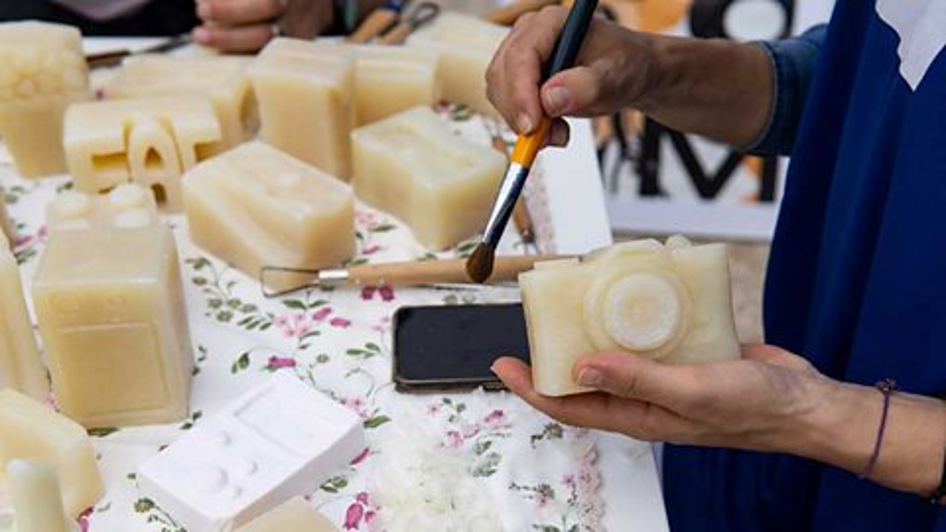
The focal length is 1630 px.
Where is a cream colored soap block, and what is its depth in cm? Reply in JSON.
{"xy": [113, 312], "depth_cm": 91.5}
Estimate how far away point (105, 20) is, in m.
1.37
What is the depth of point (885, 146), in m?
0.95
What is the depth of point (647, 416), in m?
0.88
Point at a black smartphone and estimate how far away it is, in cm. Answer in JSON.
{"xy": [456, 345], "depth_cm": 99.0}
